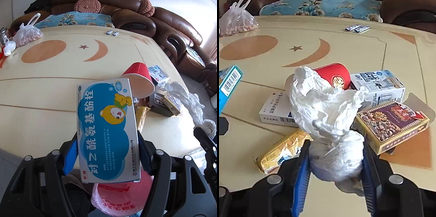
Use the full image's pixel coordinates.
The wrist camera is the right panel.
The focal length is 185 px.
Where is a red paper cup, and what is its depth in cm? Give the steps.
Position in the image: (338, 76)
Endpoints: (325, 65), (350, 85)
Apparent span = sqrt((350 - 325)^2 + (85 - 65)^2) = 32 px
Real span ≈ 5.1 cm
Distance = focal length * real span / apparent span = 185 * 5.1 / 32 = 29.5 cm
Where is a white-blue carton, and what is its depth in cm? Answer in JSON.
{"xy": [379, 85], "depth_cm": 29.6}
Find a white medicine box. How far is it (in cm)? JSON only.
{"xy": [274, 109], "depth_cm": 28.0}
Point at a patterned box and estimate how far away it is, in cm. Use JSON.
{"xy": [393, 125], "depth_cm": 22.1}
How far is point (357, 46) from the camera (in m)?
0.528
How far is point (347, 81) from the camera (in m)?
0.297
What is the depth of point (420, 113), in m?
0.236
